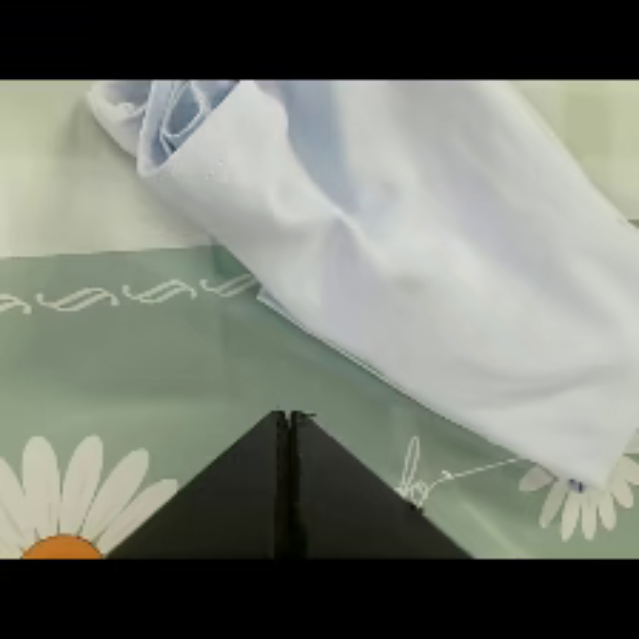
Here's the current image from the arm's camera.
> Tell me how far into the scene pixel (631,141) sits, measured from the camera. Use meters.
0.439 meters
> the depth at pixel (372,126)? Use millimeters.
348 millimeters
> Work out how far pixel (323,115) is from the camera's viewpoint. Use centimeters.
33.5 centimeters
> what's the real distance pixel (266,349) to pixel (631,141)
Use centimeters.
28.8 centimeters
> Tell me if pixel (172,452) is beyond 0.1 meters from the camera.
yes
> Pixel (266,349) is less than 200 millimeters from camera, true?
no
